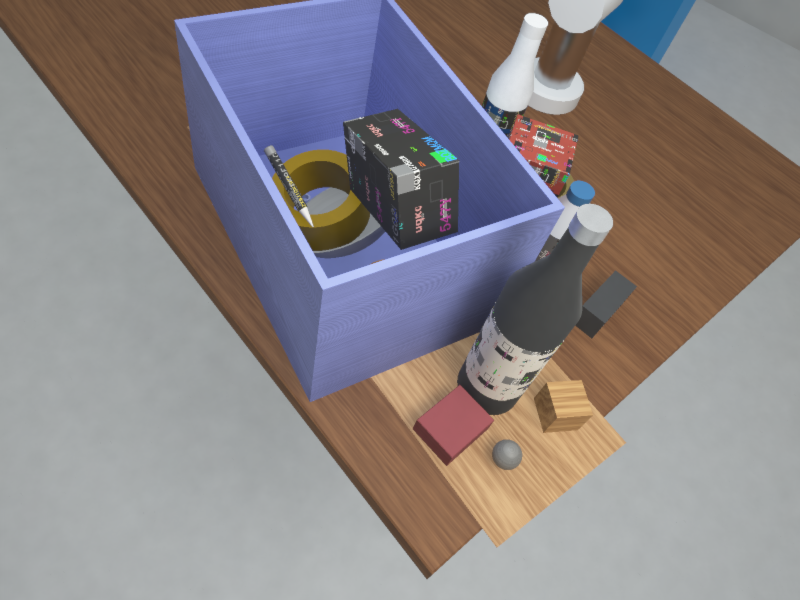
the ball at (507, 454) distance from the bottle at (515, 76)	48.2 cm
the marker at (287, 182) distance from viewpoint	66.5 cm
depth of the bottle at (515, 76)	81.9 cm
far object the ball at (507, 454) vs the box at (402, 177)	The ball
nearest pick (the surface at (346, 101), the surface at (425, 309))	The surface at (425, 309)
the surface at (357, 544)/the surface at (264, 102) farther from lens	The surface at (357, 544)
nearest pick (the surface at (171, 350), the surface at (210, 571))	The surface at (210, 571)
est. distance the box at (402, 177) to the marker at (287, 182)	16.5 cm
